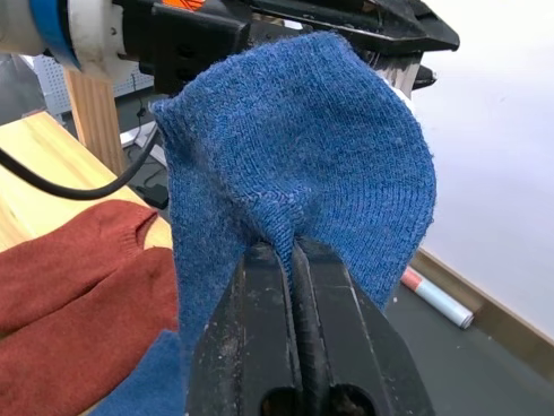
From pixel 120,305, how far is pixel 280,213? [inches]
~10.2 inches
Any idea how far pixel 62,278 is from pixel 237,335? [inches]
~12.3 inches
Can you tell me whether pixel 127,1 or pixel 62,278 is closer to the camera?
pixel 127,1
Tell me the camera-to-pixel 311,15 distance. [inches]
~5.3 inches
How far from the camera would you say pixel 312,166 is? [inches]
~4.5 inches
